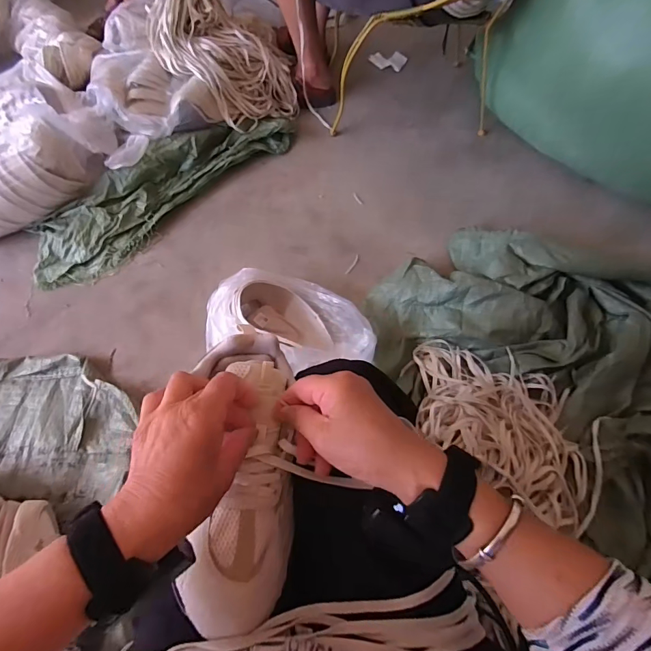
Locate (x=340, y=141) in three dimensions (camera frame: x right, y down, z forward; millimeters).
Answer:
(45, -566, 1213)

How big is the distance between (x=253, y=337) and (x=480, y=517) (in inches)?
10.09

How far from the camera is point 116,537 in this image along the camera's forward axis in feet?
0.809

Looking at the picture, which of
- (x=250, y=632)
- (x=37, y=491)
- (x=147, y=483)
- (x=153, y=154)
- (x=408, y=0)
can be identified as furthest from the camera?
(x=153, y=154)

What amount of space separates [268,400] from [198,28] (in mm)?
1171

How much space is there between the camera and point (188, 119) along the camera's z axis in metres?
1.046

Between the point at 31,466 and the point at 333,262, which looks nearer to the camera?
the point at 31,466

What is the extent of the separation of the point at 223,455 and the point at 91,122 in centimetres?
108.6

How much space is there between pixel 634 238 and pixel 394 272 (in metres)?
0.586

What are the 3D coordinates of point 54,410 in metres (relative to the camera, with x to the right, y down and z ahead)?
(-0.545, 0.170, 0.799)

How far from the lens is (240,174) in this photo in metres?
1.105

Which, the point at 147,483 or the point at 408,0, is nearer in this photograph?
the point at 147,483

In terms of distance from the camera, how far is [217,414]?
0.302 metres

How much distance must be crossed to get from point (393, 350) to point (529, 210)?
0.600 meters

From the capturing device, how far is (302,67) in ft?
3.819

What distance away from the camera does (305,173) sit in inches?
44.94

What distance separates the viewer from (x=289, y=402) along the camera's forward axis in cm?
34.8

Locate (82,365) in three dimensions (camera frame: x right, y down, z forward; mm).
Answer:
(-505, 82, 821)

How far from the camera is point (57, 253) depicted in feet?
3.118

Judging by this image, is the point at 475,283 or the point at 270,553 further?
the point at 475,283

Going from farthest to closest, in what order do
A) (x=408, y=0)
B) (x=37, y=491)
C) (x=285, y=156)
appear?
1. (x=285, y=156)
2. (x=408, y=0)
3. (x=37, y=491)

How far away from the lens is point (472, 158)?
3.967 ft

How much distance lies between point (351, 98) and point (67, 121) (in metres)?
0.859
